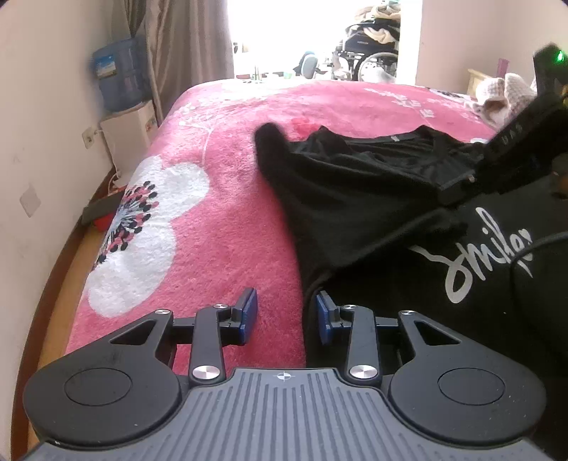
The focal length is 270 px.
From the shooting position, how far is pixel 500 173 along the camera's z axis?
0.491 feet

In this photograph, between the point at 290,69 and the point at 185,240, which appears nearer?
the point at 185,240

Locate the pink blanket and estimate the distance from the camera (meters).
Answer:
[220, 199], 0.256 meters

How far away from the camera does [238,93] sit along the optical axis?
0.514m

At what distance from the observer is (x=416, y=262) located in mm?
184

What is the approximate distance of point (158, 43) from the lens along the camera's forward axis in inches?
41.61

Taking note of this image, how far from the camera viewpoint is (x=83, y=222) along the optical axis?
0.926 meters

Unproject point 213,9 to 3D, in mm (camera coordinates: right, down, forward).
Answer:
(-384, -1200, 1007)

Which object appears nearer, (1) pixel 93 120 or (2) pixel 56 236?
(2) pixel 56 236

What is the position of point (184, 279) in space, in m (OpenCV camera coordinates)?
(-0.076, 0.035, 0.189)

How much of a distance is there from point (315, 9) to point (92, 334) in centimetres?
270.8

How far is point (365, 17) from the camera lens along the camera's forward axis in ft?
5.139

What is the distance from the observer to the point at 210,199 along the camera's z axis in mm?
257

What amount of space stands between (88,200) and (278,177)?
1233 mm

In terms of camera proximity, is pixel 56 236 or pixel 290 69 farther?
pixel 290 69

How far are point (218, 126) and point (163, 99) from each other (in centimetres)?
127.3

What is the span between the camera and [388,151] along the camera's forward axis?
1.079 ft

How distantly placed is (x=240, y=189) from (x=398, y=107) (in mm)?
424
